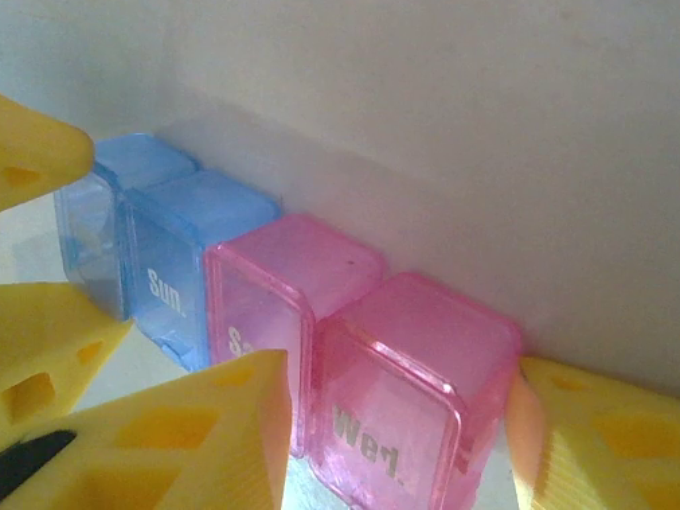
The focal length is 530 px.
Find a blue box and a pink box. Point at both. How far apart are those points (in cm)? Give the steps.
Blue box: at (179, 217), depth ≈ 10.1 cm
Pink box: at (415, 362), depth ≈ 7.4 cm
Offset across the image ≈ 4.8 cm
Depth offset = 10.1 − 7.4 = 2.7 cm
Total distance = √(offset across the image² + depth offset²) = √(4.8² + 2.7²) = 5.5 cm
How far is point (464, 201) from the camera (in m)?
0.09
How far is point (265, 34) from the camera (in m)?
0.10
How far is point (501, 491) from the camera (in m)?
0.10
